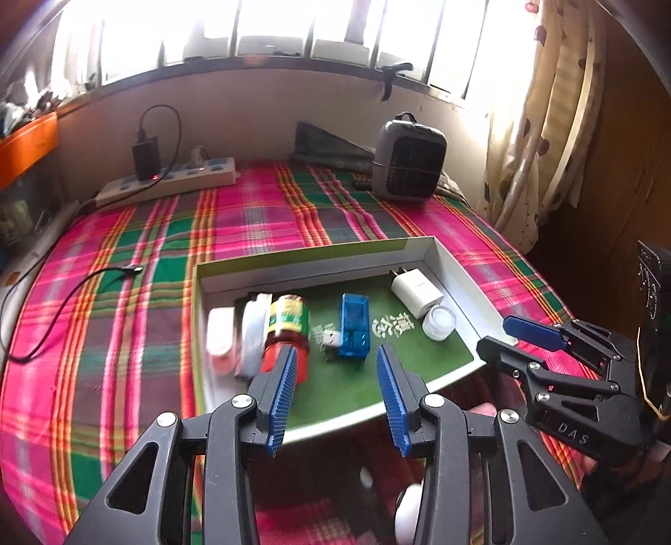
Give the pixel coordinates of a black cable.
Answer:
[63,310]

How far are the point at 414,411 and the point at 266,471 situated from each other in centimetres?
11.1

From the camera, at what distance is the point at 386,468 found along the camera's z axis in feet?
0.442

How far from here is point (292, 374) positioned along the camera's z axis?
0.342 feet

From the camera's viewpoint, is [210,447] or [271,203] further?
[271,203]

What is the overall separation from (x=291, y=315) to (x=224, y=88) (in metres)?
0.438

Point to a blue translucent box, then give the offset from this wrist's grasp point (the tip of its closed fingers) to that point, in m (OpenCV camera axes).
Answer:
(355, 325), offset (0.015, -0.005, 0.064)

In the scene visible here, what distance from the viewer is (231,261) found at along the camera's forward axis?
199mm

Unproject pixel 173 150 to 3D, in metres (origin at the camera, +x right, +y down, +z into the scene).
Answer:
(-0.303, -0.254, 0.367)

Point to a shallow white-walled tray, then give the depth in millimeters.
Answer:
(456, 268), 241 millimeters

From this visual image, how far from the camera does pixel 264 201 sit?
13.35 inches

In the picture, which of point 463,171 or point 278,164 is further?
point 463,171

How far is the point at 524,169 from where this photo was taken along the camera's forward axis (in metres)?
0.423

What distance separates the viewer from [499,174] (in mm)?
474

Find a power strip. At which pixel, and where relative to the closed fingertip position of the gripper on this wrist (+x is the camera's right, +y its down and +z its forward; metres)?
(167, 182), offset (-0.260, -0.195, 0.187)

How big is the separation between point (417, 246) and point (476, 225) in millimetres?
228

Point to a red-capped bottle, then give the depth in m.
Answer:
[289, 323], 0.167 m

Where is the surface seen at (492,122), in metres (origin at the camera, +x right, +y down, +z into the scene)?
(0.368, -0.381, 0.430)

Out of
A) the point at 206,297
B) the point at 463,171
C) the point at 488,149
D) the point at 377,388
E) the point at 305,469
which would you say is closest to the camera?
the point at 305,469

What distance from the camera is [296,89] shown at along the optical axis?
377mm

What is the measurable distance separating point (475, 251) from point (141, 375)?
416 millimetres

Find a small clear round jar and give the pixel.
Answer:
[438, 320]

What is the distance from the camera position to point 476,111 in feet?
1.646
